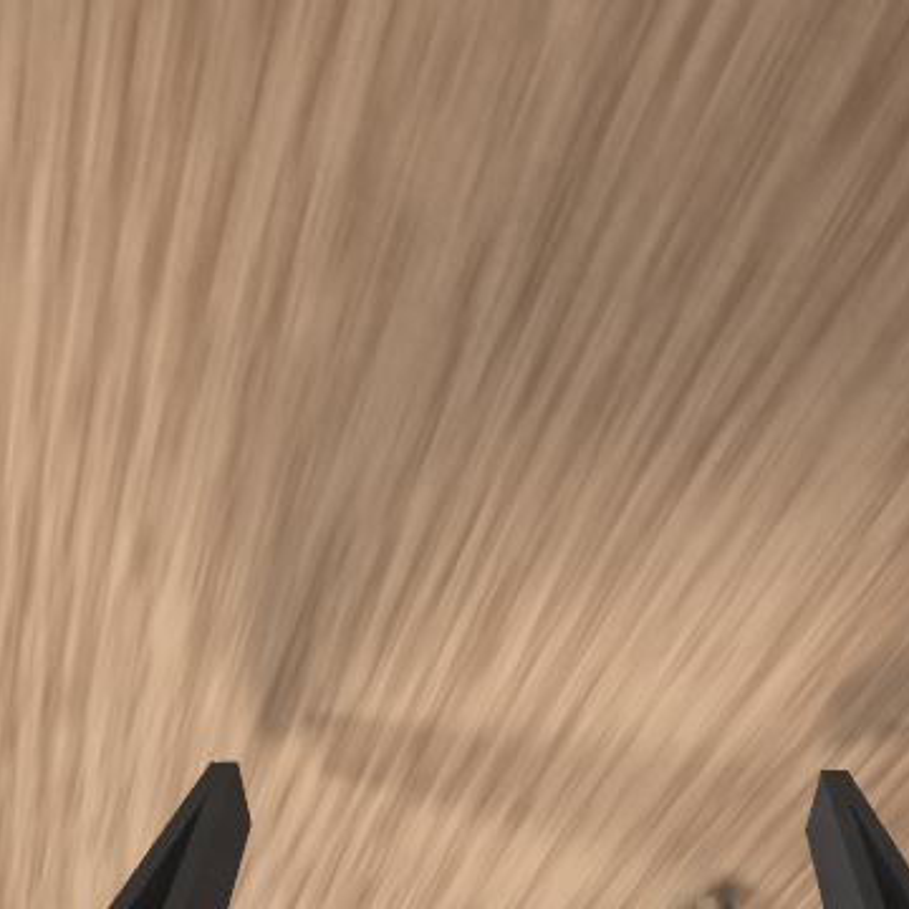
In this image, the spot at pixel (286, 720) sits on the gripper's left.
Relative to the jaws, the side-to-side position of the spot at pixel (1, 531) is 0.071 m left.
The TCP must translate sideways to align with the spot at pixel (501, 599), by 0.004 m left.
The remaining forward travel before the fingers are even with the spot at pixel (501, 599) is 0.011 m.
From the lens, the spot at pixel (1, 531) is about 0.131 m away.
